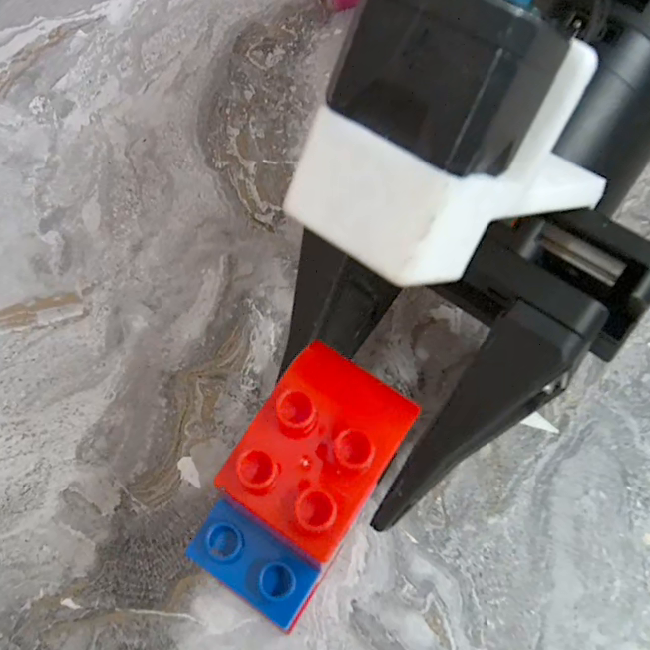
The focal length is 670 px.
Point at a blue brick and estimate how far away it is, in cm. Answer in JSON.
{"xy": [238, 550], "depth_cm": 17.7}
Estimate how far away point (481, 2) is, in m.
0.14
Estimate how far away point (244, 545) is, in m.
0.18
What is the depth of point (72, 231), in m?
0.29
